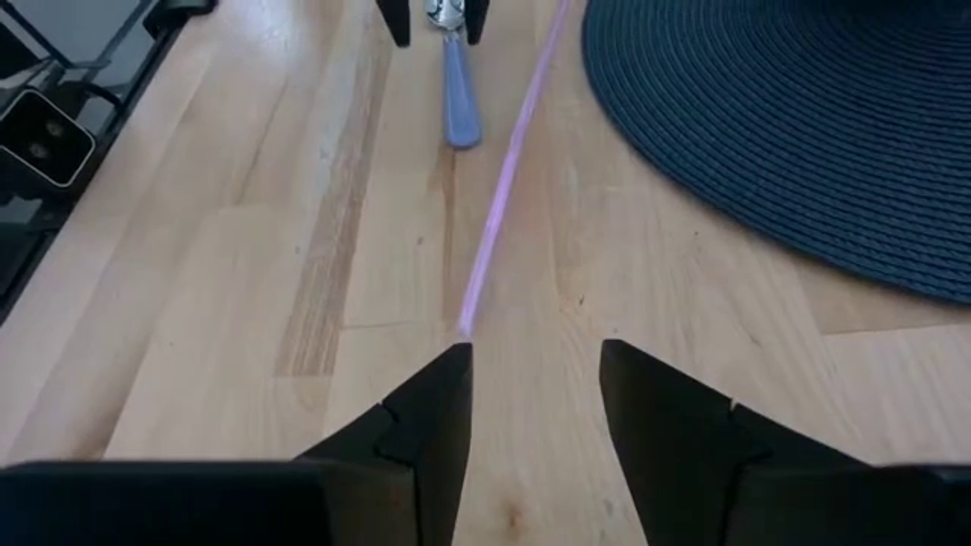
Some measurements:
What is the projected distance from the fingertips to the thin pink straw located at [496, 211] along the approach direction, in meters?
The thin pink straw located at [496, 211]: 0.134 m.
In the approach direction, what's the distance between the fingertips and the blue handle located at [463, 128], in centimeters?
Around 18.3 cm to go.
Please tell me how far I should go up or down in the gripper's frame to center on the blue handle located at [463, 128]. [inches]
You'd move 1.4 in up.
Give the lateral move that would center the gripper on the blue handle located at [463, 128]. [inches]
About 0.9 in left, I think.
